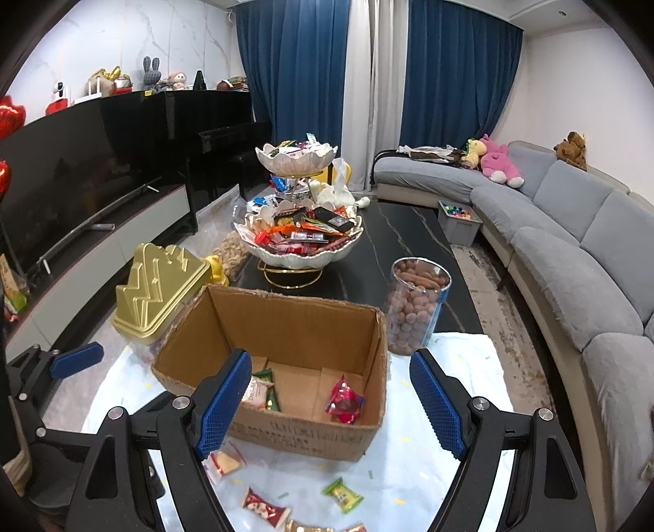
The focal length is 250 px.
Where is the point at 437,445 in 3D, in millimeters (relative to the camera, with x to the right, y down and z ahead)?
(151, 231, 276)

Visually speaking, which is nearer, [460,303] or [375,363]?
[375,363]

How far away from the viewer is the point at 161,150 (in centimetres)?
132.8

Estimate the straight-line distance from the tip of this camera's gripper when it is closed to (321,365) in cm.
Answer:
25.8

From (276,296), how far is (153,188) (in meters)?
1.725

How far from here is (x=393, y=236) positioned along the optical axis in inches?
30.32

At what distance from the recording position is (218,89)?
5.750 ft

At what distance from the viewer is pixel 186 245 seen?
59.36 inches

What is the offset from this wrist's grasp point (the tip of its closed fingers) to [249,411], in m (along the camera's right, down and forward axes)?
(-0.071, 0.075, 0.059)

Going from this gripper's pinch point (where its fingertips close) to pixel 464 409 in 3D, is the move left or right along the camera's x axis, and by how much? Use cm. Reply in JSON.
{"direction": "right", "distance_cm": 4.5}

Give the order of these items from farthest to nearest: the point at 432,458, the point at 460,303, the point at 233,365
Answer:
1. the point at 460,303
2. the point at 432,458
3. the point at 233,365

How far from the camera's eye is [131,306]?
29.3 centimetres

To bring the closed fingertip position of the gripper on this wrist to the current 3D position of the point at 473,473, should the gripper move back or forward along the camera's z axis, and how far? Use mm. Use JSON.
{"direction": "back", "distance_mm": 85}

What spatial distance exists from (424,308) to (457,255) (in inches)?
52.05

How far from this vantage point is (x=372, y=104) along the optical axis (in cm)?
196.4

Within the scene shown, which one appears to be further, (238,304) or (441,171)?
(441,171)

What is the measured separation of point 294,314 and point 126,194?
1.669m

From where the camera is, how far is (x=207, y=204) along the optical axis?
192.6 cm

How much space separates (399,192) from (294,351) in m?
1.688

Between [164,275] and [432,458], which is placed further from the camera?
[164,275]

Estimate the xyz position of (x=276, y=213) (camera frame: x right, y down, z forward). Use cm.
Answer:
(-14.1, -17.9, 63.4)

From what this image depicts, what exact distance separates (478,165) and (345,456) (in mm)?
2572

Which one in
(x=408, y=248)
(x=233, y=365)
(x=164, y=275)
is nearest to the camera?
(x=233, y=365)

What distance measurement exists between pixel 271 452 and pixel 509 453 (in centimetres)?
35.1

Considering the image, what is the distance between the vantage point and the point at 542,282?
2.431ft

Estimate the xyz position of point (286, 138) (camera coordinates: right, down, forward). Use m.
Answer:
(-0.454, -1.456, 2.251)

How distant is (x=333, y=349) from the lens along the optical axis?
34.1cm
